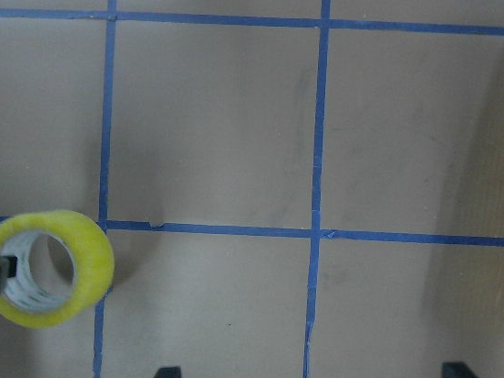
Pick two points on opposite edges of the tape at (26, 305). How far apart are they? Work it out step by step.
Real span ≈ 10.8 cm
Edges: (40, 212), (59, 323)
Span in the image = √((59 - 40)² + (323 - 212)²) = 113 px
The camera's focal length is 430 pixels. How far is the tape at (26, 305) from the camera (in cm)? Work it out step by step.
Depth = focal length × real span / span in the image = 430 × 10.8 / 113 = 41.1 cm
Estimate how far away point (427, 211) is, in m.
0.485
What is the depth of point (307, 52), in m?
0.480
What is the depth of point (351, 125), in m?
0.482
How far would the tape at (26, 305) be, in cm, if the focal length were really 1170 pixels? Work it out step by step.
Depth = focal length × real span / span in the image = 1170 × 10.8 / 113 = 111.8 cm
